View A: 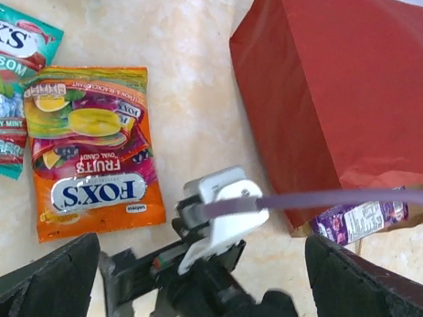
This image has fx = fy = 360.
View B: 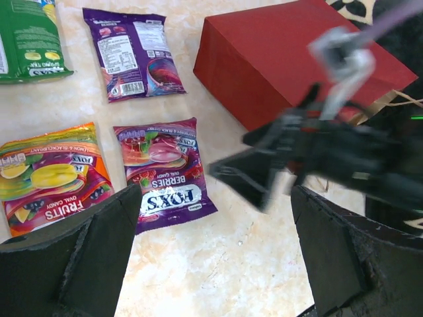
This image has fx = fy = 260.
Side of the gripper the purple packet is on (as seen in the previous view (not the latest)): right
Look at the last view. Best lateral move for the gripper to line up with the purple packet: left.
